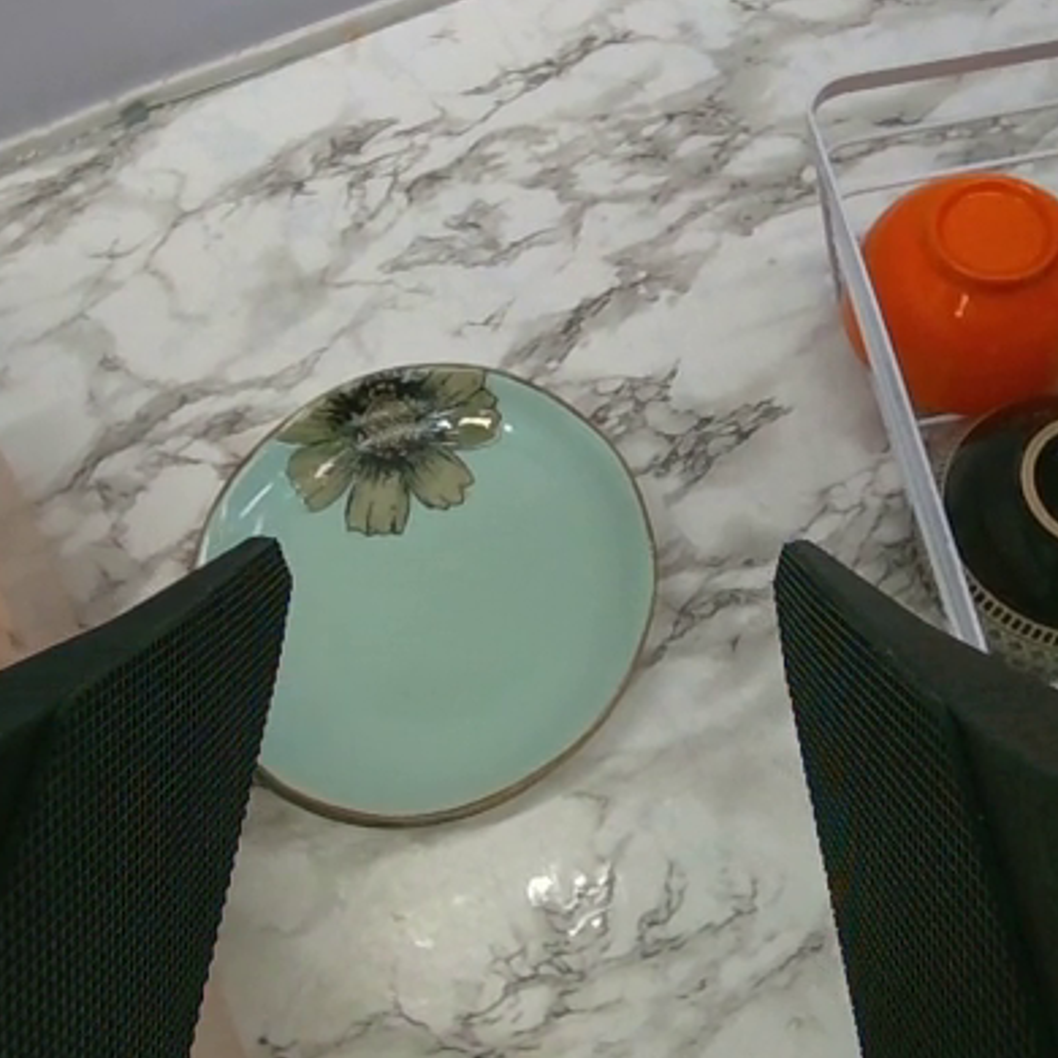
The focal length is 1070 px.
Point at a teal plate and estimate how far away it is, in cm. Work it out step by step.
Location: (432, 581)
Edges: (379, 373), (496, 805)
Size in the image = √((496 − 379)² + (805 − 373)²) = 448 px
Real size ≈ 19.8 cm
Distance = focal length × real size / size in the image = 1070 × 19.8 / 448 = 47.3 cm
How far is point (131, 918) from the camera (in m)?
0.10
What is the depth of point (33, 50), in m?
0.59
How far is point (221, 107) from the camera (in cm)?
61.6
